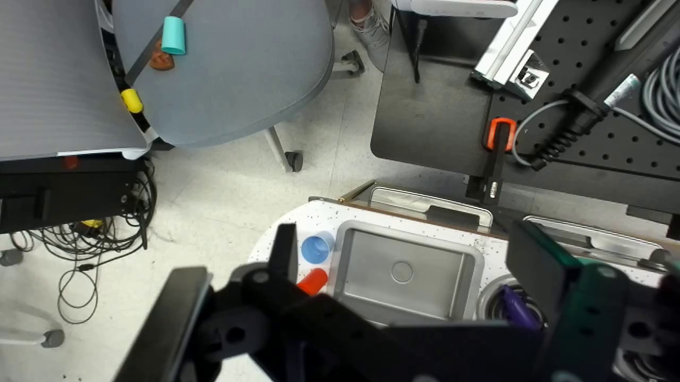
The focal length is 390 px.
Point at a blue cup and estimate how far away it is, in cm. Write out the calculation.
Pixel: (317, 244)
Edge pixels: (307, 261), (325, 232)
Size in the image = √((325 − 307)² + (261 − 232)²) = 34 px
True size ≈ 5.7 cm
Depth = focal length × true size / size in the image = 390 × 5.7 / 34 = 65.4 cm
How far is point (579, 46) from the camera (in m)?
0.452
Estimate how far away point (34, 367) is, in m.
1.633
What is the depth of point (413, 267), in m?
0.740
